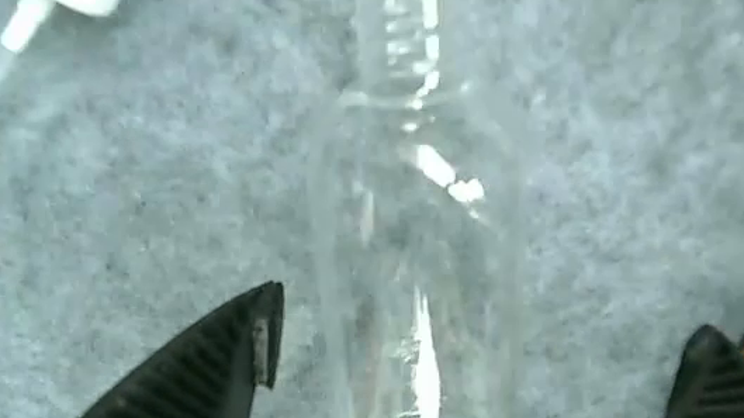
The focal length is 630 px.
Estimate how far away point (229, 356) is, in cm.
10.4
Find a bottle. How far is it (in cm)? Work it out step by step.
Pixel: (415, 162)
Edge pixels: (315, 254), (518, 254)
Apparent span = 518 - 315 = 203 px
True span ≈ 4.9 cm
Distance from the camera = focal length × true span / apparent span = 630 × 4.9 / 203 = 15.2 cm
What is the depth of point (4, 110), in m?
0.141
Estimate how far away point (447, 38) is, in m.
0.132
